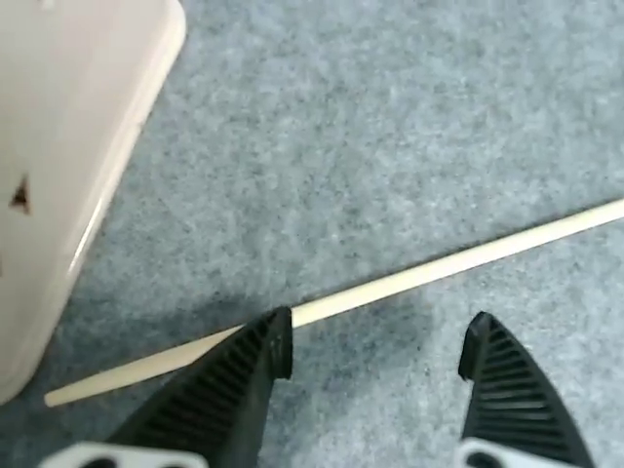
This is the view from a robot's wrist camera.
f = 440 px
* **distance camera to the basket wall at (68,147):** 12.6 centimetres
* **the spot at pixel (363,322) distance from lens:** 13.3 centimetres
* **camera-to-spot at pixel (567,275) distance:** 14.2 centimetres
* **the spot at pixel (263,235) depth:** 13.4 centimetres
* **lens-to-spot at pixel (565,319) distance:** 13.9 centimetres
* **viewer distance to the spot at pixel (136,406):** 12.3 centimetres
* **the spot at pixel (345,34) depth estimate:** 14.8 centimetres
